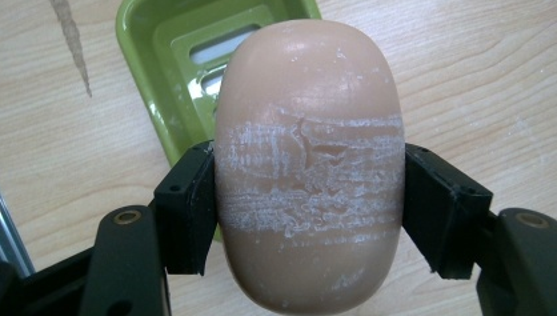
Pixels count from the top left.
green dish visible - Yes.
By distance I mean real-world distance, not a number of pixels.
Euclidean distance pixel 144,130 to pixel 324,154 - 136 millimetres.
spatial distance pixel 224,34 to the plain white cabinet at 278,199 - No plain white cabinet in view.
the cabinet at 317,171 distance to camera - Cabinet not visible.
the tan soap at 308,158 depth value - 68 millimetres.
